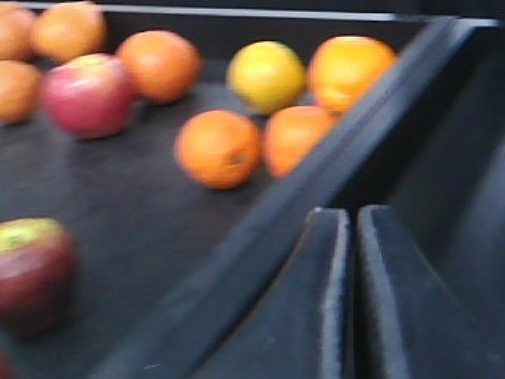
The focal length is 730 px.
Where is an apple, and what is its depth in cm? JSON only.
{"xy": [87, 95], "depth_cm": 79.6}
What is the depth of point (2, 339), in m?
0.532
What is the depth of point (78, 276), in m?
0.594
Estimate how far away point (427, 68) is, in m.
0.738
